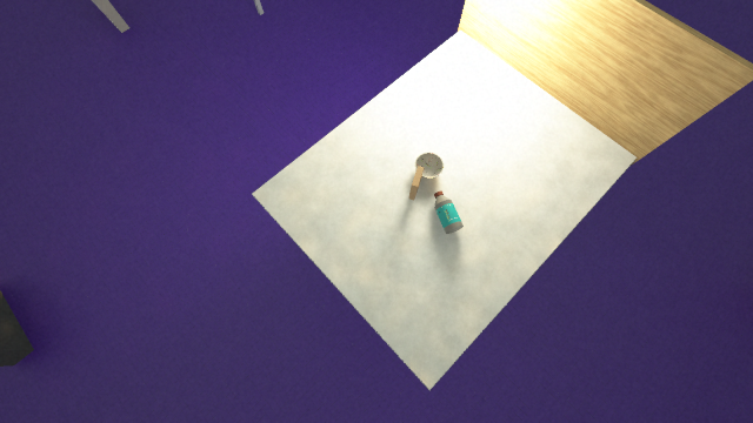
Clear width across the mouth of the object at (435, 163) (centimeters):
9 cm
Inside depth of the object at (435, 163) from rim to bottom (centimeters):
4 cm
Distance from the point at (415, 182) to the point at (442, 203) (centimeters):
12 cm
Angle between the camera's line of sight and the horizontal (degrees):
69°
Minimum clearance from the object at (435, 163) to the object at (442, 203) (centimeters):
5 cm
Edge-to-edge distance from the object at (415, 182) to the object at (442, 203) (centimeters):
6 cm
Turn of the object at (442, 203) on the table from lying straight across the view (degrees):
70°
